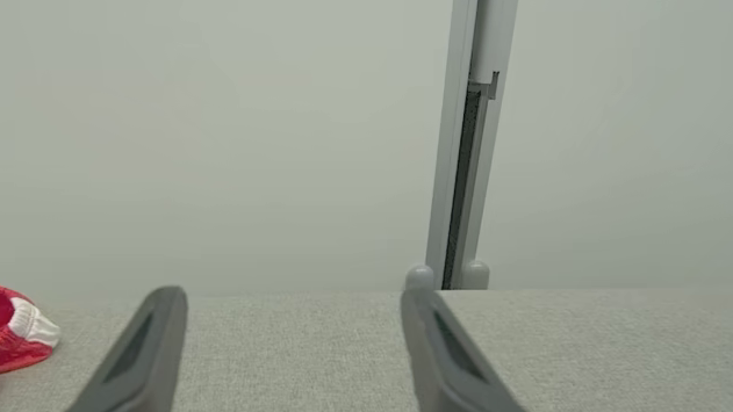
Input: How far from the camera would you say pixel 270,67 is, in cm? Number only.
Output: 68.6
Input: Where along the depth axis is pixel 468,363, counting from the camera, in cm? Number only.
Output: 8.5
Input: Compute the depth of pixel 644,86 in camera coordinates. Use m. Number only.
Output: 0.779
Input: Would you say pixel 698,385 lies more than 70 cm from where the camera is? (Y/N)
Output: N
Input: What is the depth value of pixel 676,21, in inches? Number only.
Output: 29.9
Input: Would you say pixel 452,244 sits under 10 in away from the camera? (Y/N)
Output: N
